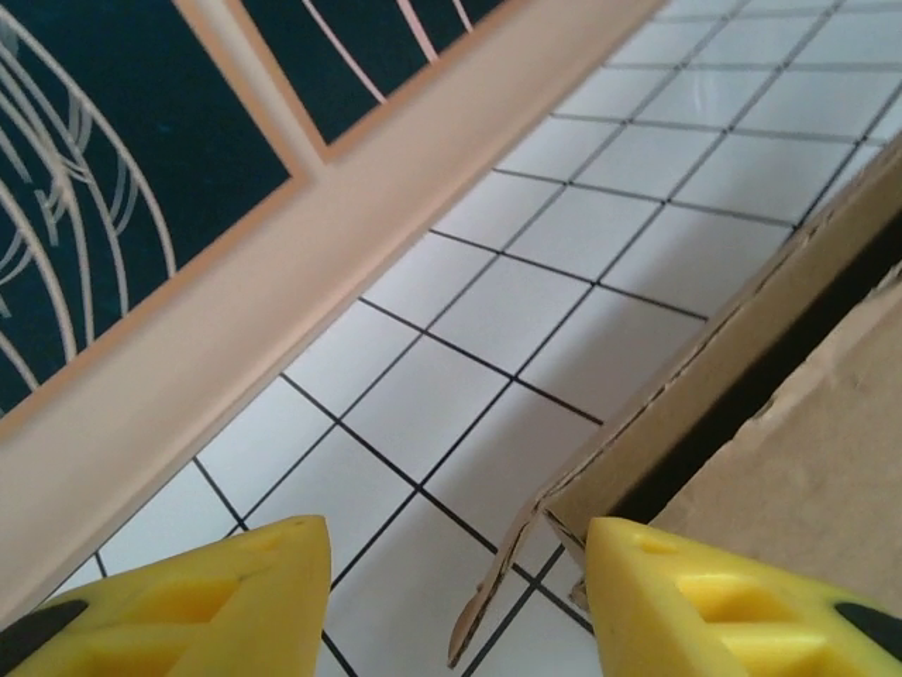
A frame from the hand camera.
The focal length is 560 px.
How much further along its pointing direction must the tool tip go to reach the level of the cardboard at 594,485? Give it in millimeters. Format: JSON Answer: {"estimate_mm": 50}
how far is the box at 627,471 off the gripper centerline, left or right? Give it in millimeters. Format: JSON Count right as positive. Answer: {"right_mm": 49}
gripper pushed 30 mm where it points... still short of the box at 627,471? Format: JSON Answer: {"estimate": true}
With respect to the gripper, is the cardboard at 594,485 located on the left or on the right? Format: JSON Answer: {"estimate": "right"}
